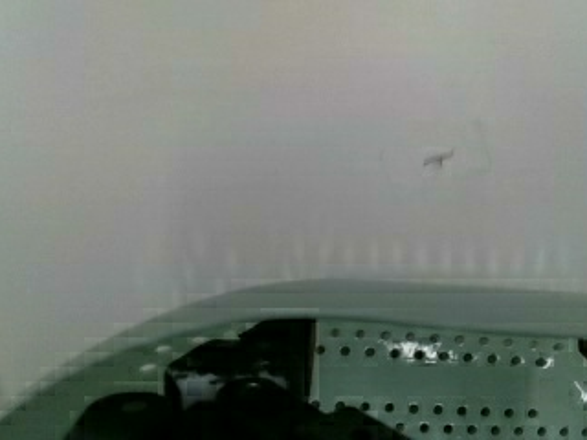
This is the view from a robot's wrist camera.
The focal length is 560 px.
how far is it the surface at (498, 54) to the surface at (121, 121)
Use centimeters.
around 12.2 cm

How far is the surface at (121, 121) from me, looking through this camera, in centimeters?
around 18.9 cm

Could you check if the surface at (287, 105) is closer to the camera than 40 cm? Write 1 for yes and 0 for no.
1

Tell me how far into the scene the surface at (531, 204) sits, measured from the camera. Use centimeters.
around 17.2 cm

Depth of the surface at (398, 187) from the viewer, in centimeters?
around 17.8 cm

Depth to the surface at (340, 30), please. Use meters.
around 0.180 m

